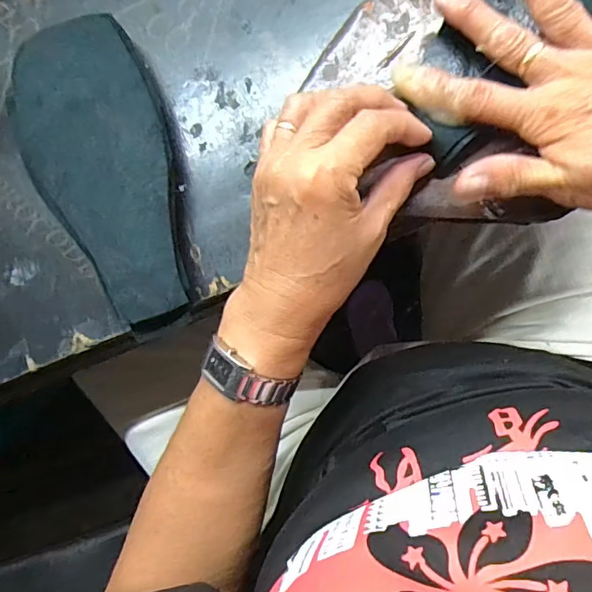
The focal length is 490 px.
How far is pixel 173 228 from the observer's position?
11.80 inches

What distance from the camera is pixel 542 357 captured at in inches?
13.69

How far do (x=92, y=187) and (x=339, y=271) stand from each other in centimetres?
16.7

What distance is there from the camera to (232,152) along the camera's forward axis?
32.0 cm

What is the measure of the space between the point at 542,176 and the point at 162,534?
282 millimetres

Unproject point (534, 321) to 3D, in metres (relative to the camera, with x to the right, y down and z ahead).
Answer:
(0.187, 0.020, 0.383)

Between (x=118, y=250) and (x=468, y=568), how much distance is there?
24.6 cm

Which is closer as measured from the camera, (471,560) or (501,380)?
(471,560)

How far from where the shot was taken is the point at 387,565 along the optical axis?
0.190 metres

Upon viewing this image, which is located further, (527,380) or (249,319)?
(527,380)

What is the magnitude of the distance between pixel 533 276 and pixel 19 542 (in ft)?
4.190

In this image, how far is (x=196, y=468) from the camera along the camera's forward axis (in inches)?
11.13

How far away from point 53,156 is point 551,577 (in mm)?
332

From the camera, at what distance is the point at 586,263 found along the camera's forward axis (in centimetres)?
38.4

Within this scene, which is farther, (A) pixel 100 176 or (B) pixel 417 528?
(A) pixel 100 176

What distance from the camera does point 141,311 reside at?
0.968 ft

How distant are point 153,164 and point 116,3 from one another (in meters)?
0.125

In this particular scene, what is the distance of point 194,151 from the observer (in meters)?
0.322

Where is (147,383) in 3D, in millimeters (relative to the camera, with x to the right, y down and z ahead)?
(-139, 82, 465)

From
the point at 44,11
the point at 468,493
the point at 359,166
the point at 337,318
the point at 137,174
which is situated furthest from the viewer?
the point at 337,318

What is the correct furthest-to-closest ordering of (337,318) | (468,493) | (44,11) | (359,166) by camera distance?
(337,318)
(44,11)
(359,166)
(468,493)

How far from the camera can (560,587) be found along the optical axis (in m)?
0.166

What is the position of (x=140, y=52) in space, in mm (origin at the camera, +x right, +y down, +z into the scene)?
(-104, -164, 327)
